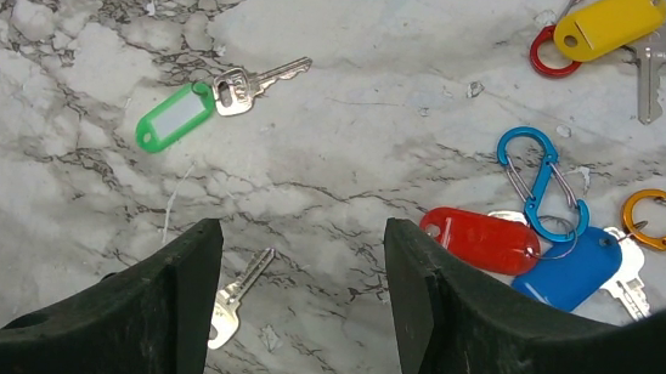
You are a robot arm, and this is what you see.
The longest side of the green-tagged key at 188,108 is approximately 4.9 cm.
Seen from the camera, the yellow-tagged key at 615,21 lies at a depth of 19.8 cm.
The blue-tagged key at 560,281 sits 18.6 cm from the camera.
